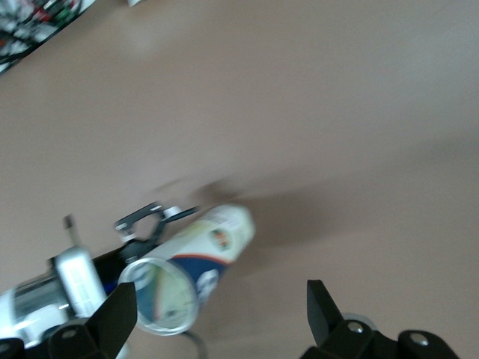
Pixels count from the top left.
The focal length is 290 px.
the can near column 197, row 261 left/right from fingers = 0.03 m left
forward distance from the jaw tips along the gripper's axis to the can near column 197, row 261 = 0.12 m
